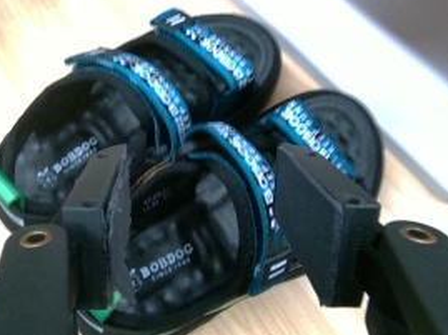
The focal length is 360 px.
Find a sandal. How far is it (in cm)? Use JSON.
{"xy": [189, 75], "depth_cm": 19.2}
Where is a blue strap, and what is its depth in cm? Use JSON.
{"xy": [132, 69], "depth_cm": 15.9}
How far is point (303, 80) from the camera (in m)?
0.24
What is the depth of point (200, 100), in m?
0.19
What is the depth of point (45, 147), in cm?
20.8
